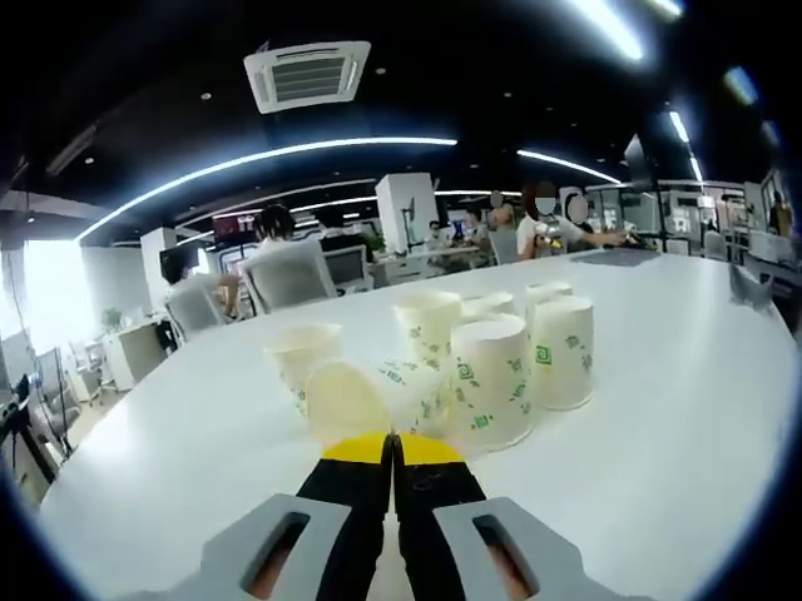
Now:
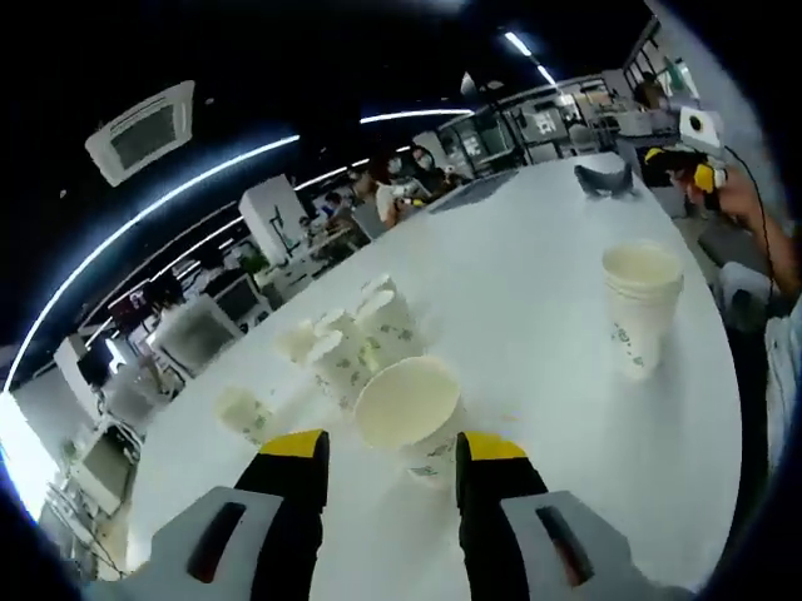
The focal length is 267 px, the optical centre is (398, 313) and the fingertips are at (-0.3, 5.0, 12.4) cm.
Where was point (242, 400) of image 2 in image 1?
[323, 347]
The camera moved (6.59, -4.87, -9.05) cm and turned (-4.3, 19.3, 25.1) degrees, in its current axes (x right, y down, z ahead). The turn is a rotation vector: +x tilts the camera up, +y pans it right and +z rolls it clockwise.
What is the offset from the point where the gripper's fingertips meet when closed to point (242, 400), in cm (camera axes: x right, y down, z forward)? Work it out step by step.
Match in image 1: (323, 347)
Lens distortion: too large to triangulate
Depth ≈ 26.2 cm
Right of the camera ≈ -18.3 cm
Down from the camera ≈ 10.1 cm
From the fingertips = (right, down, depth) − fingertips = (-18.3, 10.1, 26.2) − (-0.3, 5.0, 12.4) = (-18.0, 5.1, 13.8) cm
If I closed now, would that point be between the fingertips? no
